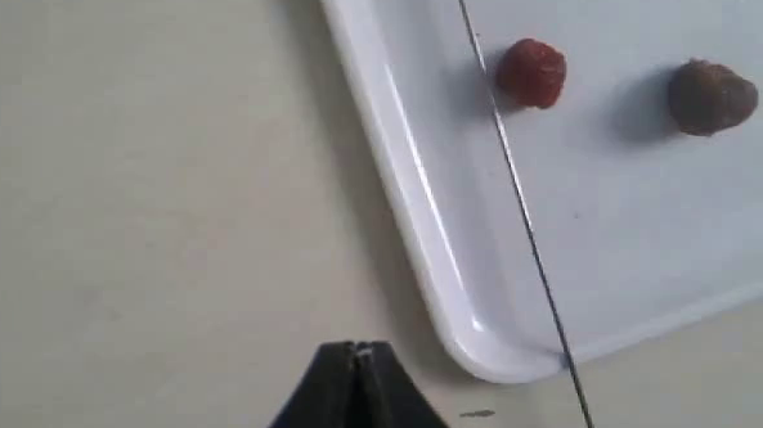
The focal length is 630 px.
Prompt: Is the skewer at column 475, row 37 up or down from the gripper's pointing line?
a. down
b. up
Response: b. up

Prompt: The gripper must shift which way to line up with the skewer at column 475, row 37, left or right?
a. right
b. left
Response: a. right

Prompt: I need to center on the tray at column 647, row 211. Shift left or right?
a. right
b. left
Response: a. right

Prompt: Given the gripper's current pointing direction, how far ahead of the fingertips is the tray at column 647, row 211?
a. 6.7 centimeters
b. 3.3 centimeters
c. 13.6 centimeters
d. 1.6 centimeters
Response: c. 13.6 centimeters

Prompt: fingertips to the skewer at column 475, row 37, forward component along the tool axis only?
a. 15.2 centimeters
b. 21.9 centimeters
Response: a. 15.2 centimeters

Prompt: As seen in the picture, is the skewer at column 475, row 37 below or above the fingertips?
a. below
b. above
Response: b. above

